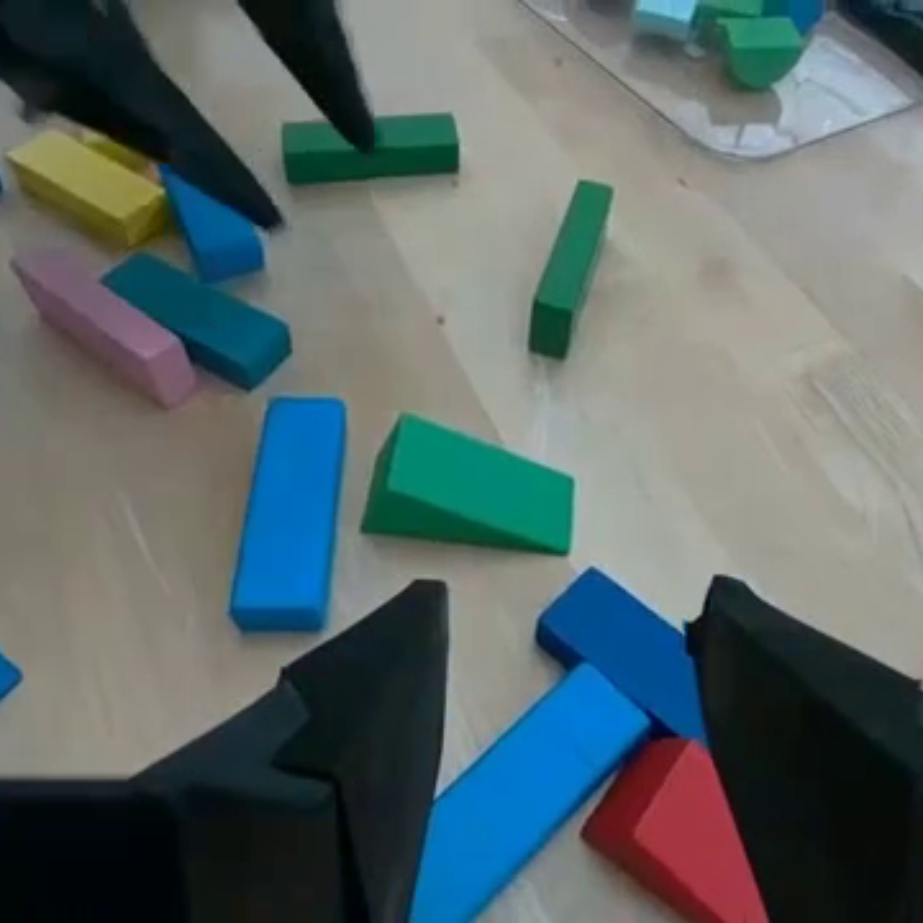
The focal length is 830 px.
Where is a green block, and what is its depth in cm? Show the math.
Location: (460, 490)
Edges: (376, 471), (572, 495)
Size in pixels = √((572 - 376)² + (495 - 471)²) = 197 px
Physical size ≈ 6.1 cm
Depth = focal length × physical size / size in pixels = 830 × 6.1 / 197 = 25.7 cm
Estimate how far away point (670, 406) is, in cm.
29.2
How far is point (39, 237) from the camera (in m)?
0.33
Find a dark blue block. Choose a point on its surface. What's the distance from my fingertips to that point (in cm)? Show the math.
Where the fingertips would meet: at (579, 608), depth ≈ 10.9 cm
Dark blue block: at (603, 629), depth ≈ 22.5 cm
Forward = object depth - fingertip depth = 22.5 - 10.9 = 11.6 cm
Right of the fingertips ≈ 1.8 cm
Down from the fingertips ≈ 2.6 cm
Total distance = √(forward² + right² + down²) = √(11.6² + 1.8² + 2.6²) = 12.0 cm
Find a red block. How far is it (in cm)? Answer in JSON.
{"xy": [660, 829], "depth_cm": 18.6}
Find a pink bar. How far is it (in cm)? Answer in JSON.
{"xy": [83, 308], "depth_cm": 27.4}
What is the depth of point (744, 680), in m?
0.09
